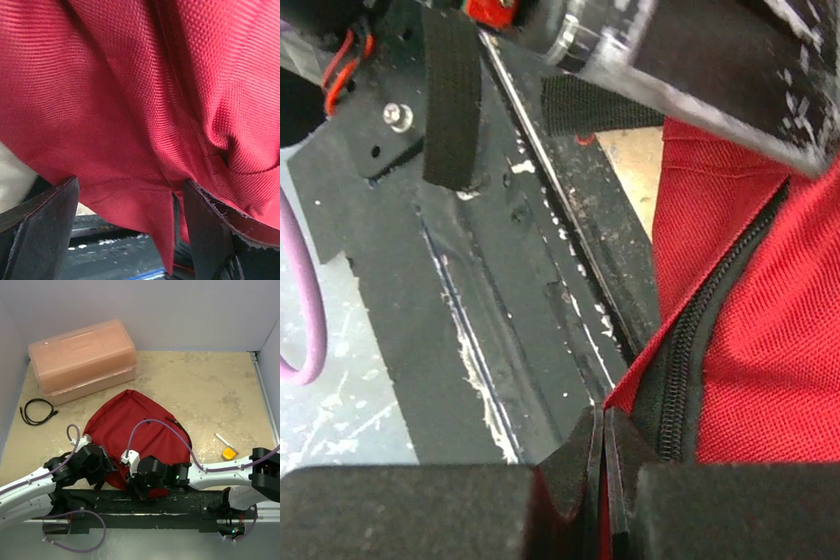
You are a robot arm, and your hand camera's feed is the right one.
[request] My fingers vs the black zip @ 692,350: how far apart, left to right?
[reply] Right by 2.7 cm
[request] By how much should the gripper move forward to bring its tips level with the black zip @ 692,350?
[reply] Approximately 1.6 cm
